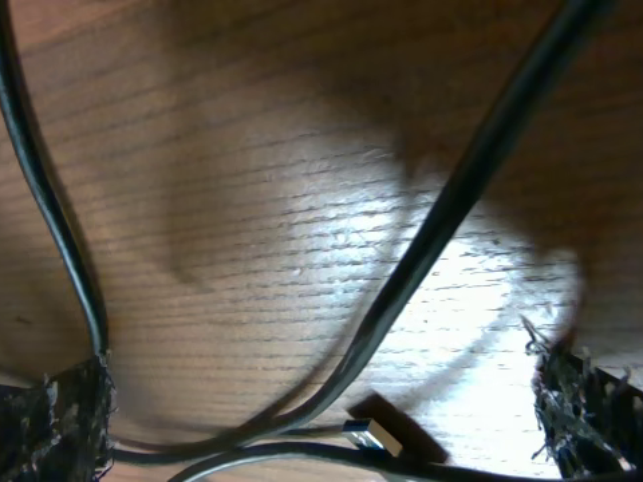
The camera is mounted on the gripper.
### Give the depth of the spot at pixel <182, 127> relative to the camera.
about 9.3 centimetres

### Relative to the camera, is the spot at pixel <3, 256> nearer than the spot at pixel <515, 158>?
no

### Work out how far the spot at pixel <369, 447> is from the camera's viewpoint.
about 11.9 centimetres

### Camera distance of the spot at pixel <596, 380>?
about 7.7 centimetres

### How far away from the viewer does the spot at pixel <19, 106> sit?
about 10.2 centimetres

### In three-dimensional space, how far apart are the spot at pixel <596, 380> and the spot at pixel <182, 127>?
about 9.4 centimetres

### Estimate depth: the spot at pixel <106, 304>.
about 12.9 centimetres

